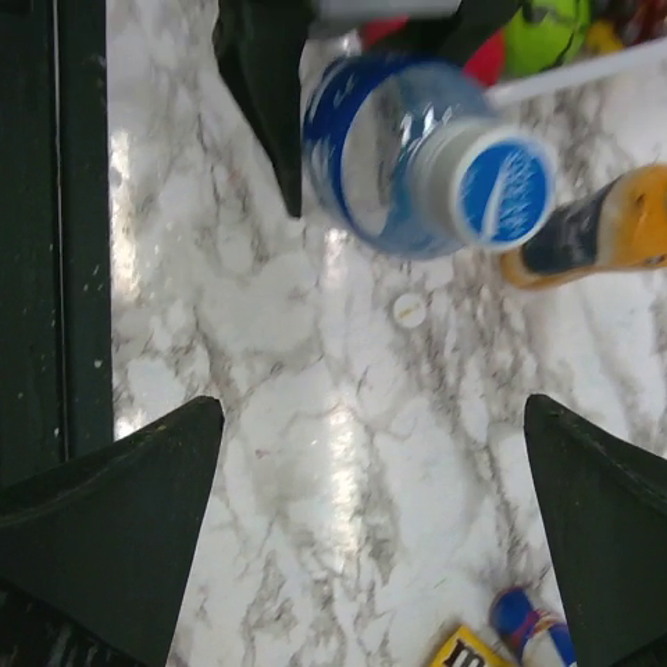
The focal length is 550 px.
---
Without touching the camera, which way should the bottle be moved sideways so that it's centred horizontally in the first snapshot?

Left.

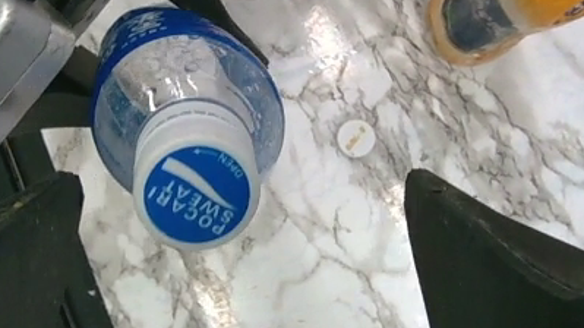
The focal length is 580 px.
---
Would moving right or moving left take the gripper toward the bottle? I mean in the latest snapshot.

Left.

